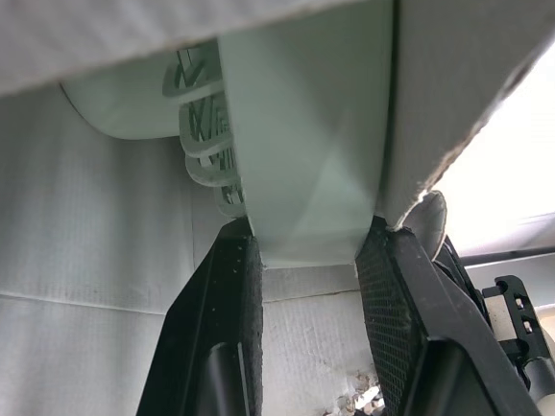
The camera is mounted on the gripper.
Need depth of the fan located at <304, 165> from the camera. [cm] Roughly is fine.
7 cm
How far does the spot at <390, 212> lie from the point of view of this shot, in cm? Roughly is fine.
7 cm
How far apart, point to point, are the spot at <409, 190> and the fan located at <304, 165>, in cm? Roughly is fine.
2 cm
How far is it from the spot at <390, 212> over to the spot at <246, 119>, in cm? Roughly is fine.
3 cm
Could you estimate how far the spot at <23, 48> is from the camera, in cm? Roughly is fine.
4 cm
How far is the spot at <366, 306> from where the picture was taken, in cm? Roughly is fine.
9 cm
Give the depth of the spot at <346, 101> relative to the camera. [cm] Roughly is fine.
6 cm
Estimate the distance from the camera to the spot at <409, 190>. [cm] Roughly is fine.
6 cm
